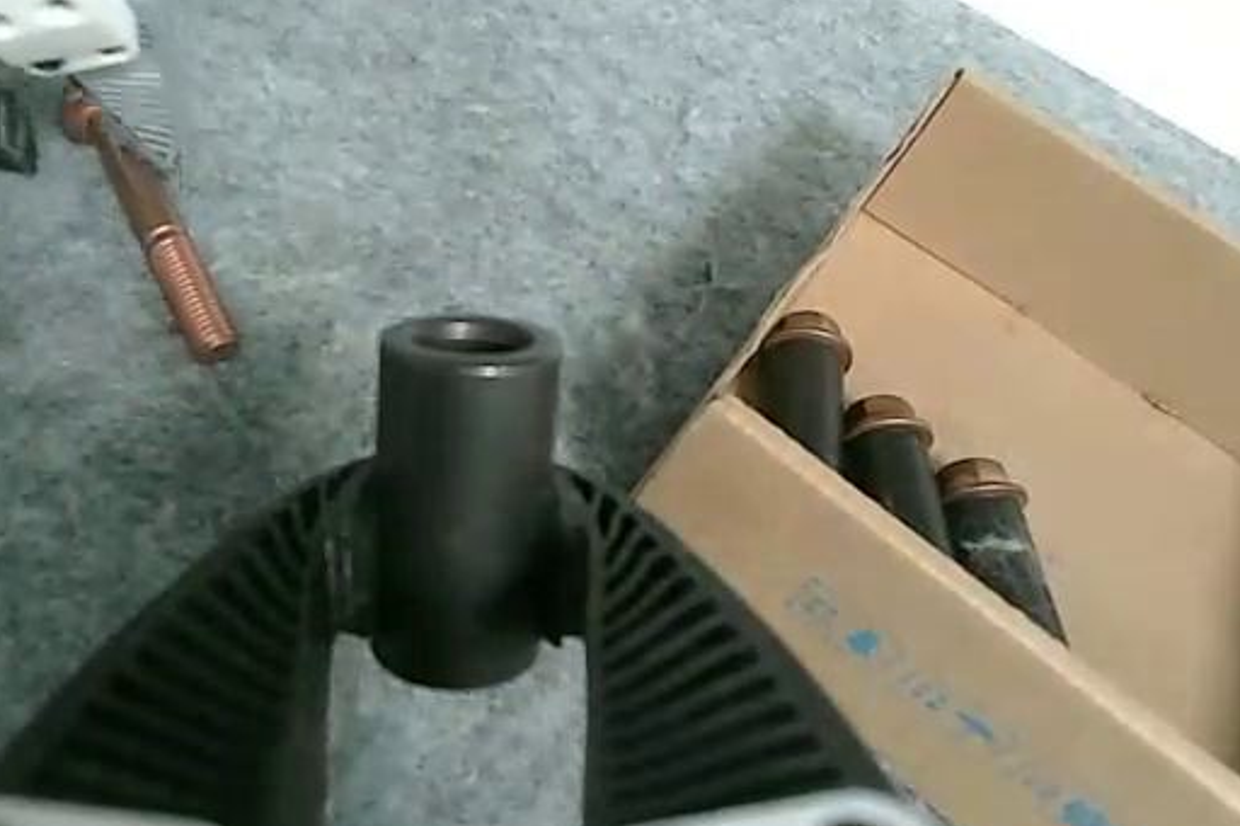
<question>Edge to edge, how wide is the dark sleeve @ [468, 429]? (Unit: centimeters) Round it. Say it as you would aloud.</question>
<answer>two centimetres</answer>
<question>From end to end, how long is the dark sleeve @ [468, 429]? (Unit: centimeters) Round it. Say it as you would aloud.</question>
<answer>four centimetres</answer>
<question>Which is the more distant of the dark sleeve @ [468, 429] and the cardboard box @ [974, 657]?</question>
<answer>the cardboard box</answer>
